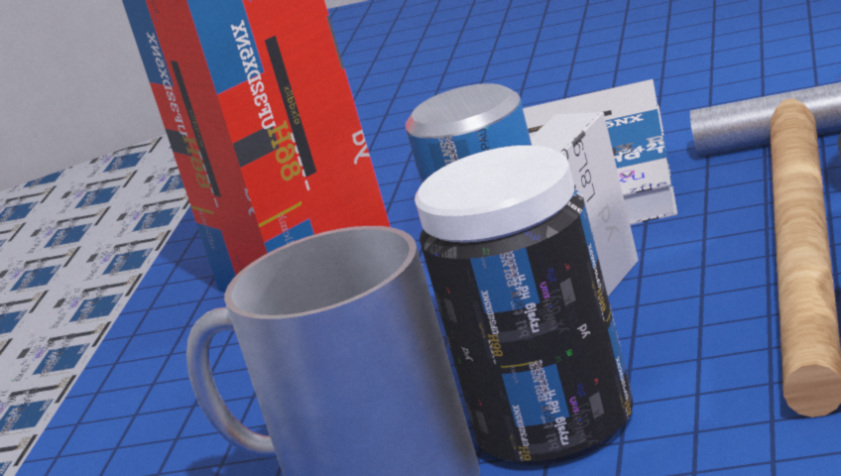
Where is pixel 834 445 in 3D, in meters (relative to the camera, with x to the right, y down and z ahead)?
(0.167, 0.084, 0.751)

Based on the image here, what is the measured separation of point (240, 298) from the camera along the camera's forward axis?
78.2 cm

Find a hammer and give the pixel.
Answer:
(794, 228)

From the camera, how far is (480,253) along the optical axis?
2.470ft

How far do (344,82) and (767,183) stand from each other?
234 millimetres

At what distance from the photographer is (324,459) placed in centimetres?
75.9

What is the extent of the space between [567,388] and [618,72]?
1.608 ft

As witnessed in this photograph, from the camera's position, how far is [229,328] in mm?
792

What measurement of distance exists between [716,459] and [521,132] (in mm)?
170

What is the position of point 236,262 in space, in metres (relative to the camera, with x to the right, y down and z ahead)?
(-0.102, 0.013, 1.030)

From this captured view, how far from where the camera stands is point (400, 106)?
128.3cm

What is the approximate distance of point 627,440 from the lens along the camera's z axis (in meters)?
0.797

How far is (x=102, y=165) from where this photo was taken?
3896 millimetres

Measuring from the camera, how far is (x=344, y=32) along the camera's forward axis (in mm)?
1488

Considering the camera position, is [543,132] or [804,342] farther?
[543,132]

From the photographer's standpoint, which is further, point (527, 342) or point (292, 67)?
point (292, 67)

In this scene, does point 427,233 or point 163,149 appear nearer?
point 427,233

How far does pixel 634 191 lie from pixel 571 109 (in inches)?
5.98
